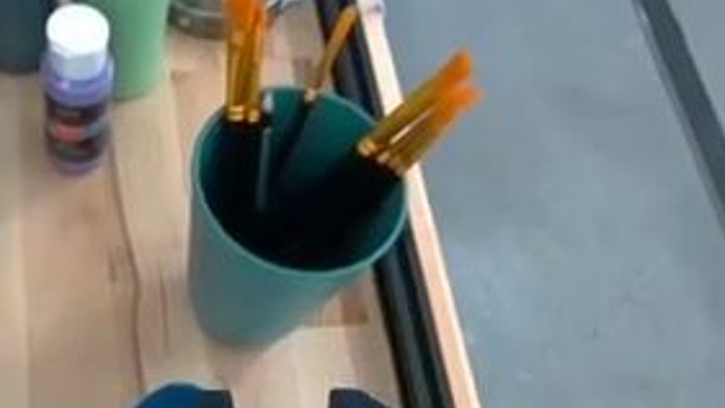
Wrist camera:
Which is nearer in depth, point (x=682, y=401) or the teal cup seen at (x=287, y=220)? Answer in a sentence.
The teal cup seen at (x=287, y=220) is nearer the lens.
Tell me the distance between the camera and point (x=540, y=130). Give it in meters. Answer in a sentence.
I'd estimate 1.69 m.
For my depth test, please say which of the small purple bottle seen at (x=73, y=89) and point (x=703, y=194) is the farther object. Answer in a sentence.
The more distant is point (x=703, y=194).
Would you say point (x=718, y=14) or point (x=132, y=71) is farther from the camera? Answer in a sentence.
Point (x=718, y=14) is farther.
hey which is further back, point (x=352, y=63) or point (x=682, y=233)
Tell me briefly.
Probably point (x=682, y=233).
